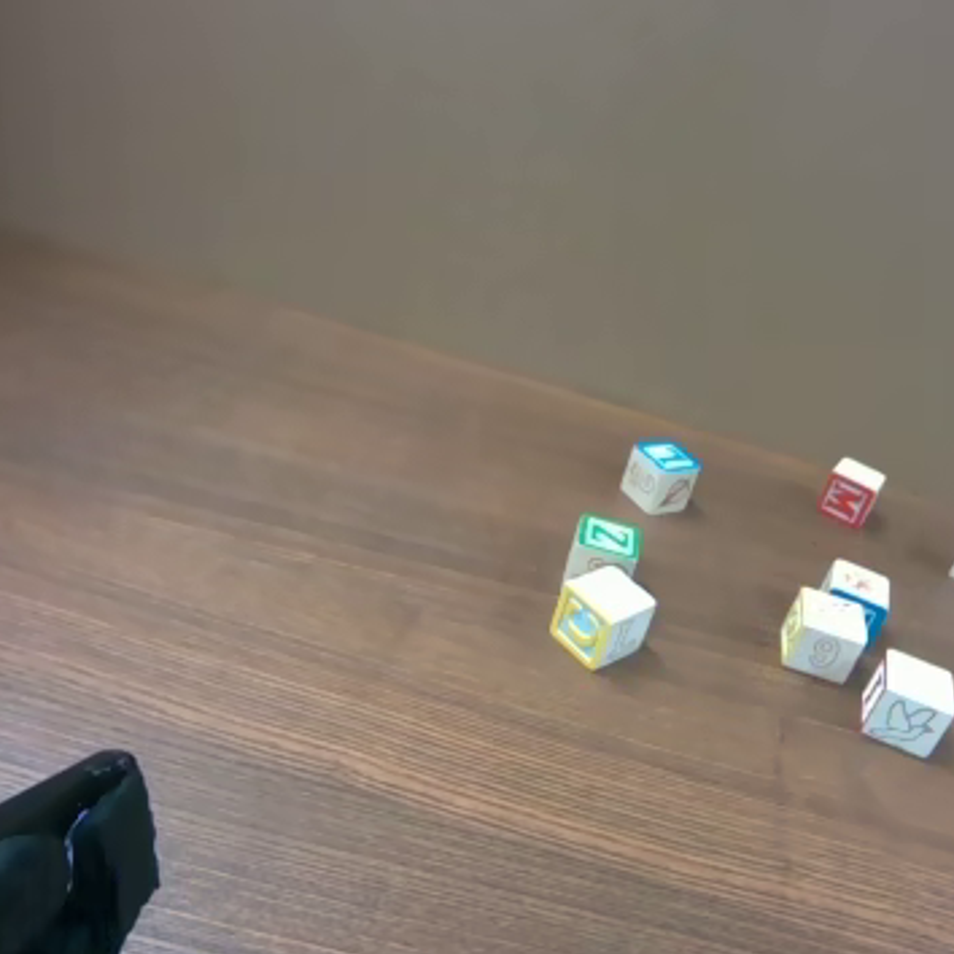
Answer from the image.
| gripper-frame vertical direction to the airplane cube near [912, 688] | down |
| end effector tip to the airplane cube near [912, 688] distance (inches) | 12.6 |
